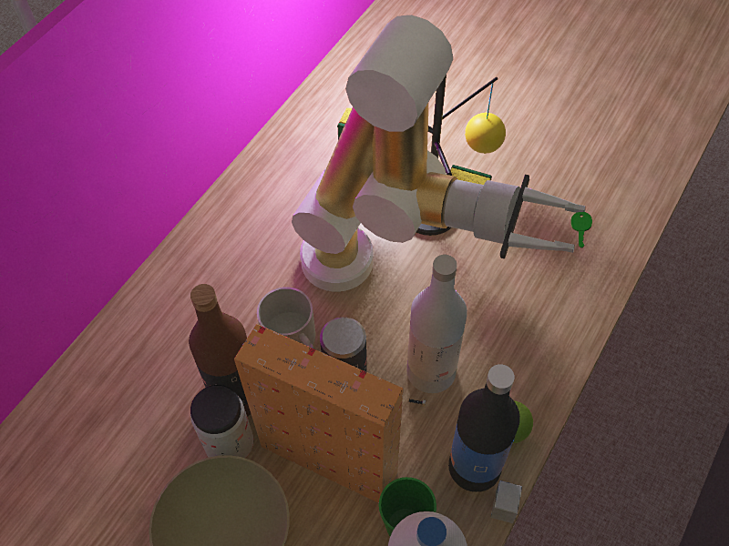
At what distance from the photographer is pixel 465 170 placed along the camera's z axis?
50.33 inches

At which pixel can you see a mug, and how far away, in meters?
(288, 314), 1.358 meters

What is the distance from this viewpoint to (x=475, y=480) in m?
1.166

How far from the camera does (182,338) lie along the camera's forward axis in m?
1.342

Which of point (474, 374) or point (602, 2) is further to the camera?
point (602, 2)

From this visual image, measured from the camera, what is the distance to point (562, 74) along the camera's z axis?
1642 mm

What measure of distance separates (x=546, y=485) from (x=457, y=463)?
2.649 feet

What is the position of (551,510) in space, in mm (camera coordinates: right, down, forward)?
(408, 518, 1855)

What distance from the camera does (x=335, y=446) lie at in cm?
108.5

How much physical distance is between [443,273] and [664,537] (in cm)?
110.4

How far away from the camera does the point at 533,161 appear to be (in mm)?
1526

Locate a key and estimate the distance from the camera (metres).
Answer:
[581,225], 1.055 metres

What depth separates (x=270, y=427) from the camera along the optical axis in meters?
1.148

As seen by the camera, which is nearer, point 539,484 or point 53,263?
point 53,263

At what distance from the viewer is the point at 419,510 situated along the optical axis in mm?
1171

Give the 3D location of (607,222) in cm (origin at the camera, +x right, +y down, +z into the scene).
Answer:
(41.5, -8.6, 145.3)

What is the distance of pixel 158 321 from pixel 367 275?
0.344 m

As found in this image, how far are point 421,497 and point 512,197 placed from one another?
0.418 meters

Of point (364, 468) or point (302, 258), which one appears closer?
point (364, 468)
